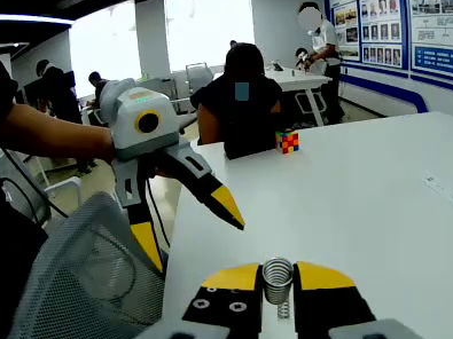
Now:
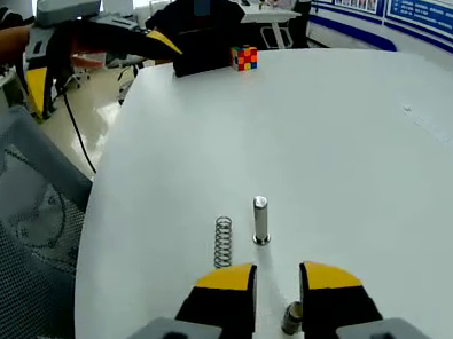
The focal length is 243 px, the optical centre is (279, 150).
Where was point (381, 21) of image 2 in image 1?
[407, 74]
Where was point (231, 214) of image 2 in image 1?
hidden
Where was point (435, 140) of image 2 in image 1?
[450, 205]
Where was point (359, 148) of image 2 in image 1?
[384, 222]
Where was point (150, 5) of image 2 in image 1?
[187, 69]
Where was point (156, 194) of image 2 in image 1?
[226, 264]
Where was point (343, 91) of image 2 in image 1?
[372, 168]
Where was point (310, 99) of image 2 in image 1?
[344, 179]
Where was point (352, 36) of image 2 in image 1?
[382, 92]
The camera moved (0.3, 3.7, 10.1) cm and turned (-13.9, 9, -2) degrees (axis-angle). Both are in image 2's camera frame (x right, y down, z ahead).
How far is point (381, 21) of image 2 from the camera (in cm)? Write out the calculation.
In image 1: (407, 74)
Lens distortion: too large to triangulate
Depth by eye ≈ 245.1 cm
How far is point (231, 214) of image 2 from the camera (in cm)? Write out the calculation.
In image 1: hidden, so can't triangulate
Depth by eye ≈ 24.9 cm
